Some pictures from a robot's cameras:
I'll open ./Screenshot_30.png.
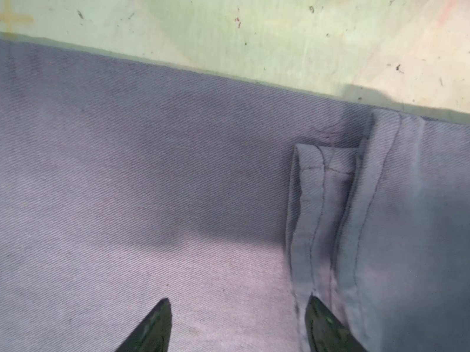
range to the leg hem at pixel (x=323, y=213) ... 11.5 cm
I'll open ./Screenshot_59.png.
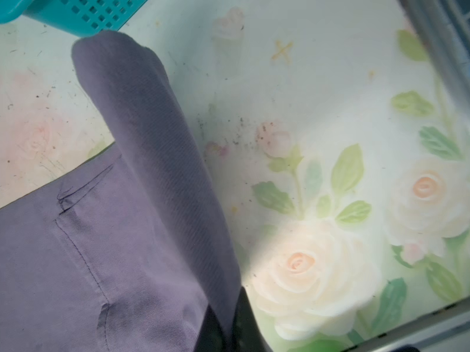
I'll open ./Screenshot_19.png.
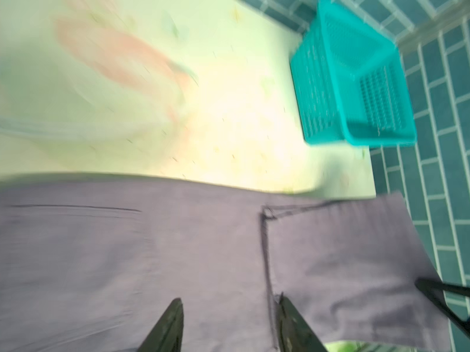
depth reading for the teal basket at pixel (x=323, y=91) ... 38.5 cm
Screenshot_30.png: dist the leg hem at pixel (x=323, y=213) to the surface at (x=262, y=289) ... 6.6 cm
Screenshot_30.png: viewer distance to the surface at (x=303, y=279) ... 12.2 cm
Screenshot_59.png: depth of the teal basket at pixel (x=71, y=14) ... 18.3 cm
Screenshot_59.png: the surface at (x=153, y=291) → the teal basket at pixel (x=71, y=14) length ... 27.4 cm
